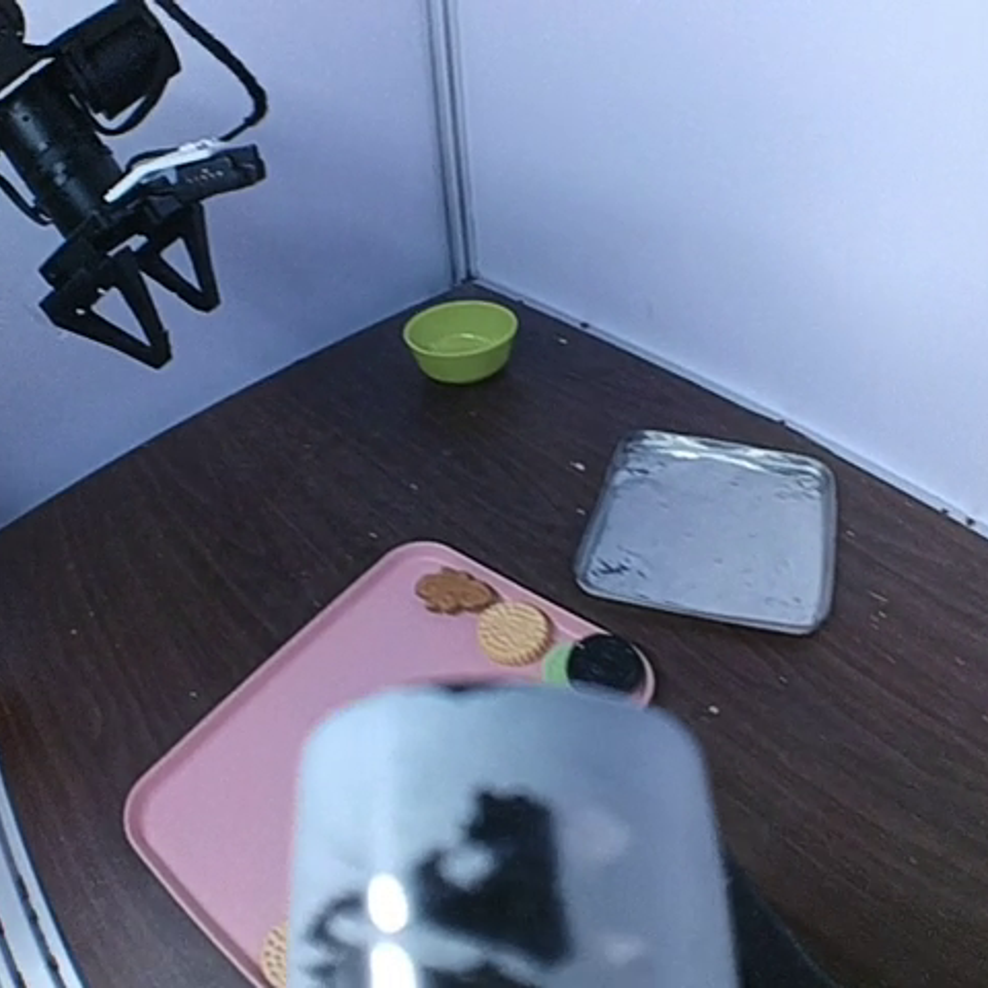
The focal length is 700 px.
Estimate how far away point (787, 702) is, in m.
0.42
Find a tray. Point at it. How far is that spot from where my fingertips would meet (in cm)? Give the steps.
Where the fingertips would meet: at (571, 862), depth ≈ 9.2 cm
Tray: at (717, 530), depth ≈ 53.5 cm
Ahead = object depth - fingertip depth = 53.5 - 9.2 = 44.3 cm
Right of the fingertips ≈ 12.1 cm
Down from the fingertips ≈ -2.3 cm
Distance = √(ahead² + right² + down²) = √(44.3² + 12.1² + (-2.3)²) = 46.0 cm
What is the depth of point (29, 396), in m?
0.57
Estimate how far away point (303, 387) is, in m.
0.70
